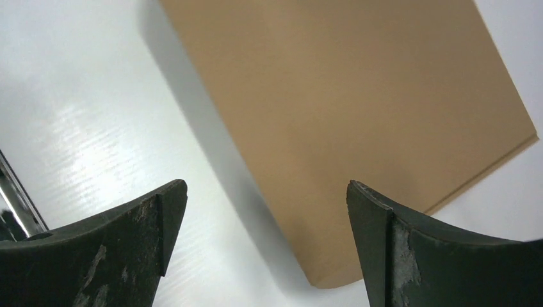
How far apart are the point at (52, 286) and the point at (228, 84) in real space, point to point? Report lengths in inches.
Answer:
6.0 inches
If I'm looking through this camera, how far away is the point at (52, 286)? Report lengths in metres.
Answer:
0.061 metres
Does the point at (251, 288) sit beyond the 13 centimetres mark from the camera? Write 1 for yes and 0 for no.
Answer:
1
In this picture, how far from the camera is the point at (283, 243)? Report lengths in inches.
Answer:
9.8 inches
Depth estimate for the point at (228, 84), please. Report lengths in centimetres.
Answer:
19.1 centimetres
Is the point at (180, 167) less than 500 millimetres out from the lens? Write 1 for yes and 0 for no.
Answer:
1
